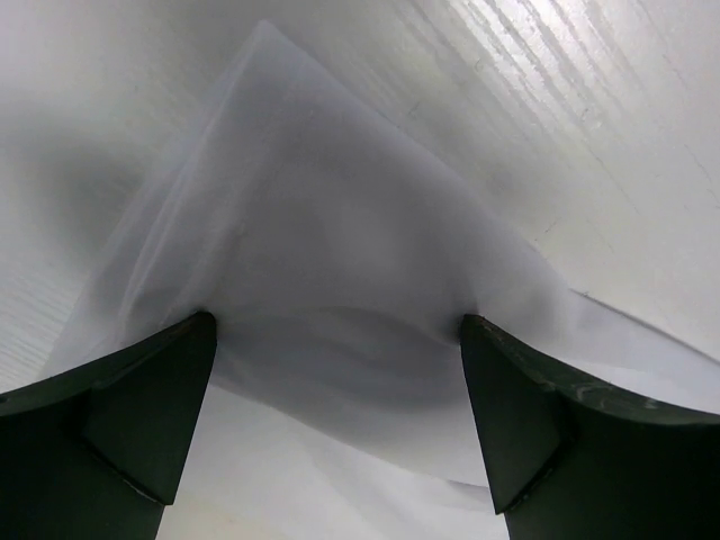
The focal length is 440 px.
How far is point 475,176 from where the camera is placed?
0.119 m

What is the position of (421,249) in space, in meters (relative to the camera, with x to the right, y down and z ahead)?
(0.021, -0.008, 0.136)

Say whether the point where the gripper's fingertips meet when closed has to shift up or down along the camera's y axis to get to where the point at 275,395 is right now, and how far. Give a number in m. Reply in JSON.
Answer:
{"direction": "down", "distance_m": 0.031}

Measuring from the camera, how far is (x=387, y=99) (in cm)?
10.9

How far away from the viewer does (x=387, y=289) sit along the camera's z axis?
145 mm

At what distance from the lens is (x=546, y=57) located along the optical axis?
102 millimetres

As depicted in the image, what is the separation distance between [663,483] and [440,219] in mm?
86

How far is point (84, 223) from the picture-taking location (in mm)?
131

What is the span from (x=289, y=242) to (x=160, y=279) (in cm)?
4.5

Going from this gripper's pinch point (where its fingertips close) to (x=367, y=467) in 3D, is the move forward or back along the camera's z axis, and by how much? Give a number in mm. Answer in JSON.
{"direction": "forward", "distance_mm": 53}

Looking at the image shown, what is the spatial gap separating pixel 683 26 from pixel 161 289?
157 millimetres

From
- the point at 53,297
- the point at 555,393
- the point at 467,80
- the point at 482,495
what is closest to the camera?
the point at 555,393

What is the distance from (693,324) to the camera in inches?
5.77

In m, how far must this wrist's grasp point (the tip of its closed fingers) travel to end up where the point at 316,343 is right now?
0.014

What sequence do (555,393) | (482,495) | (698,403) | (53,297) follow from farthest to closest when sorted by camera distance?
(482,495) > (698,403) > (53,297) > (555,393)

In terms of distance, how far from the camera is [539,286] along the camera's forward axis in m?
0.141

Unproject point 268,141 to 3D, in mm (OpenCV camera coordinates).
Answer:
(-22, -36, 119)

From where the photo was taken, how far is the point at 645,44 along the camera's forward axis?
0.328 feet

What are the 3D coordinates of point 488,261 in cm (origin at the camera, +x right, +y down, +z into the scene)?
(4.2, -0.4, 13.6)

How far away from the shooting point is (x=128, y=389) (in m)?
0.094

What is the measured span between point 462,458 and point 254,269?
127 millimetres

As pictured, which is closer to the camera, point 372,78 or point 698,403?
point 372,78

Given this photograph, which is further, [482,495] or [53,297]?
[482,495]

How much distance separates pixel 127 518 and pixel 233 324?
7.0 cm

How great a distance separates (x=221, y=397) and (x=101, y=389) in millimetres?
95

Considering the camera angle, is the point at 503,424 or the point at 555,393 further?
the point at 503,424

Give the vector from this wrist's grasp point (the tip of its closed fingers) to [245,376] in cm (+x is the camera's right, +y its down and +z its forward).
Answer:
(-3.5, 2.2, 1.8)
